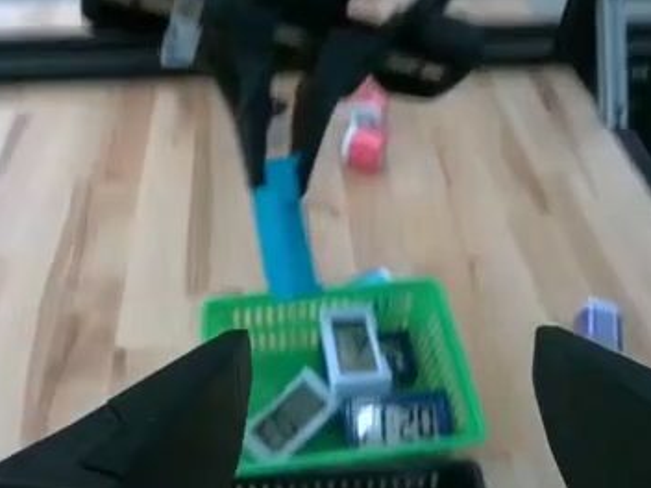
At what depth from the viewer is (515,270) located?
0.463m

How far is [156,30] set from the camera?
292 mm

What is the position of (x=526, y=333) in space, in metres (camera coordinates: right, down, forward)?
(0.144, 0.064, 0.425)

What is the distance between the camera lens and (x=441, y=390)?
1.149ft

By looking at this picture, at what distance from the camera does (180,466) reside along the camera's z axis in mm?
73

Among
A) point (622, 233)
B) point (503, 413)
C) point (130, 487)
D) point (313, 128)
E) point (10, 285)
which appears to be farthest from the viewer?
point (622, 233)

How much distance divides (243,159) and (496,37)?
494 mm

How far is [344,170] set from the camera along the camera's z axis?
21.10 inches

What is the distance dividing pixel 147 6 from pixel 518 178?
36.7cm

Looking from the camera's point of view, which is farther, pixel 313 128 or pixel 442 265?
pixel 442 265

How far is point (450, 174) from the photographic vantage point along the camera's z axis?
53.6 centimetres

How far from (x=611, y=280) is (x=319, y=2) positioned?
322 millimetres

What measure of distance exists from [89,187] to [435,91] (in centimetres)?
32.6

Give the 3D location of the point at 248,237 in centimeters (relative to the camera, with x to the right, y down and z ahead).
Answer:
(-6.1, -0.5, 48.2)

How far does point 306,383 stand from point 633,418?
0.315 m

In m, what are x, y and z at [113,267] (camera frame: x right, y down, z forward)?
(-0.161, 0.018, 0.461)

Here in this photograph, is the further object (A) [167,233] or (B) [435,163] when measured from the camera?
(B) [435,163]

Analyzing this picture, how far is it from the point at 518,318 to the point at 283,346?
0.172 m

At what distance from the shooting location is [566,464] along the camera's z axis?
3.62 inches

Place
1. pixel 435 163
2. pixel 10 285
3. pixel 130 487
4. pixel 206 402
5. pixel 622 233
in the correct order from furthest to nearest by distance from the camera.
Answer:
pixel 435 163 → pixel 622 233 → pixel 10 285 → pixel 206 402 → pixel 130 487

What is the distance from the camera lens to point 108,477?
5.8cm

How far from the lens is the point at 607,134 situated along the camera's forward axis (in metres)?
0.578
